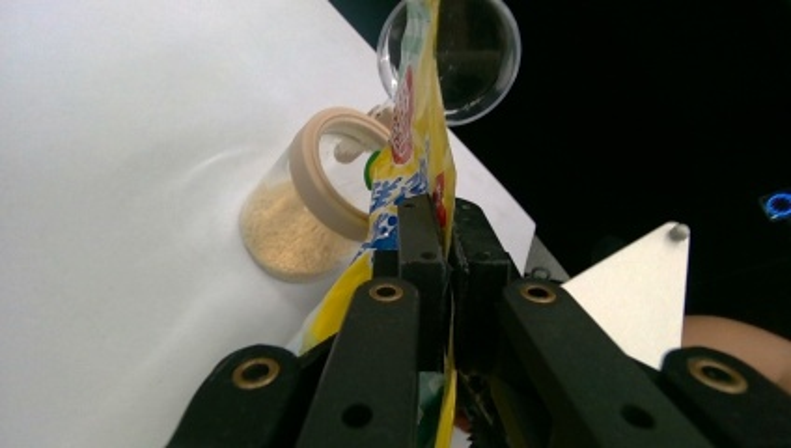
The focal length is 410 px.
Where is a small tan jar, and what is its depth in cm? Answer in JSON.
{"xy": [303, 219], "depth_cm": 22.1}
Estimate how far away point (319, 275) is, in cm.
27.7
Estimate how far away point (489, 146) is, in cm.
133.9
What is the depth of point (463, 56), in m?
0.24
